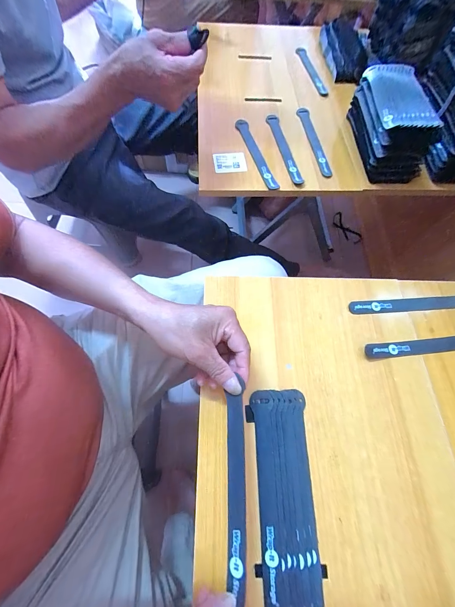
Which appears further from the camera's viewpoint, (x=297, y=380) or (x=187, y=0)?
(x=187, y=0)

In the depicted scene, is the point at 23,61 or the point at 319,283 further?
the point at 23,61

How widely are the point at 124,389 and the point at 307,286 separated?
31.1cm

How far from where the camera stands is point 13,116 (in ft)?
1.24

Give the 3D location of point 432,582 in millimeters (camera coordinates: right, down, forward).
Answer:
(202, 274, 250)

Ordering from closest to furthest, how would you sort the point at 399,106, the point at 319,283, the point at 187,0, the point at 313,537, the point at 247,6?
the point at 313,537
the point at 319,283
the point at 399,106
the point at 247,6
the point at 187,0

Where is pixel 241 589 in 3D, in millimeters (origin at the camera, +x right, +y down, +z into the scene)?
(11, 233, 207)

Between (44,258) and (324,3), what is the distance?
1.24 metres

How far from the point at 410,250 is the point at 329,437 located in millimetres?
964

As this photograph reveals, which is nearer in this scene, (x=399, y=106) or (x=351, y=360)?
(x=351, y=360)

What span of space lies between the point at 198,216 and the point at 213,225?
56 millimetres

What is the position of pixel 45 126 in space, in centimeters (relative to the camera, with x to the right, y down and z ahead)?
(-27.2, -26.5, 38.1)

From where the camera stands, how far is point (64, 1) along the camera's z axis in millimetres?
649

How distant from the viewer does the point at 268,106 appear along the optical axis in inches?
23.20

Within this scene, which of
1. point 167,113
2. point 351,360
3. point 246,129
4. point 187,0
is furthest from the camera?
point 187,0

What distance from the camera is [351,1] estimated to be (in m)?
0.89

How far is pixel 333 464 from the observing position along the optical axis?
29.0 centimetres

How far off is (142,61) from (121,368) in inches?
16.15

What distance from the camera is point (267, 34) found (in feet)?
2.22

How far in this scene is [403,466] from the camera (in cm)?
29.2

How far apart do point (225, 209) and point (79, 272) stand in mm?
858

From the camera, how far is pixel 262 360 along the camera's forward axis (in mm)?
338

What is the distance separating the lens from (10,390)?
226 mm
